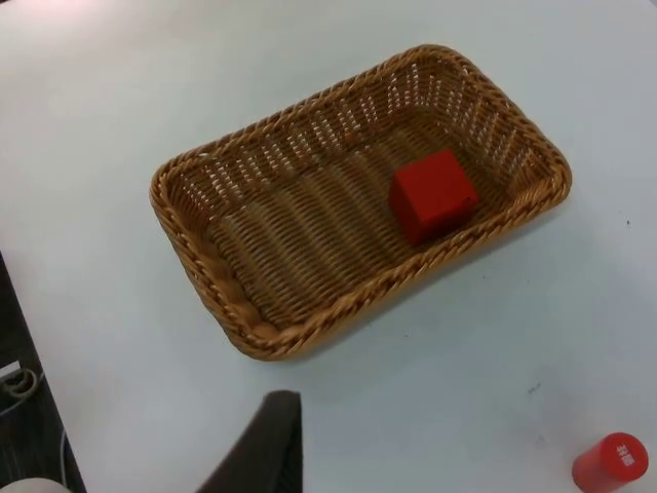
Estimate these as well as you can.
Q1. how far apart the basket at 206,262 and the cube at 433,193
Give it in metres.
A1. Around 0.180 metres, point to point.

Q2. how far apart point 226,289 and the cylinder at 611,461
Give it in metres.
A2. Around 0.278 metres, point to point.

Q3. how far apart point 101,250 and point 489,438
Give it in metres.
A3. Around 0.351 metres, point to point.

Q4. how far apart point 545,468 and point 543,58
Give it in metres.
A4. Around 0.415 metres, point to point.

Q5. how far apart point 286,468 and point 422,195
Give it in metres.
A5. Around 0.410 metres, point to point.

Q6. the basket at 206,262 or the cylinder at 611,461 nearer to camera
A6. The cylinder is closer.

